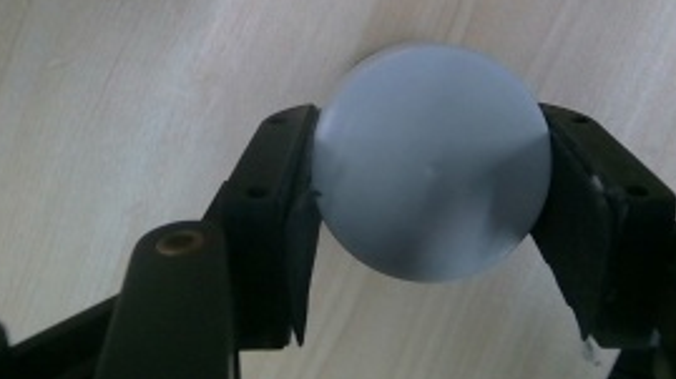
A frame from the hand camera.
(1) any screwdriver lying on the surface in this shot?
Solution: No, there's no screwdriver in view.
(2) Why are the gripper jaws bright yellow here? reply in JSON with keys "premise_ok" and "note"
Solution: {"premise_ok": false, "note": "The gripper jaws are black, not bright yellow."}
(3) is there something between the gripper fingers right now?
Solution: Yes, there's a round object between them.
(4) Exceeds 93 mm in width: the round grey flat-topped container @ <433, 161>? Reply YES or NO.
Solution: NO.
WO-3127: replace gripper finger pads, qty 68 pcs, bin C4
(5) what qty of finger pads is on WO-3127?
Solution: 68 pcs
